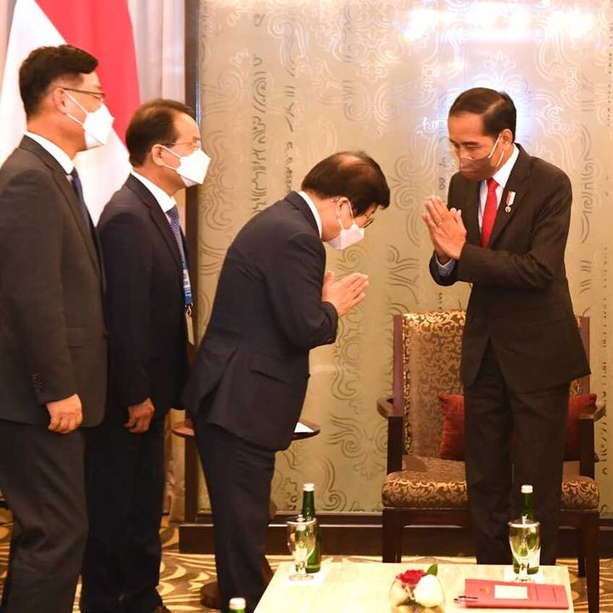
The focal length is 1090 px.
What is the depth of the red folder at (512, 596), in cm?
290.4
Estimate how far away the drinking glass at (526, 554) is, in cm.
303.1
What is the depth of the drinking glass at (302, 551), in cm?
307.4
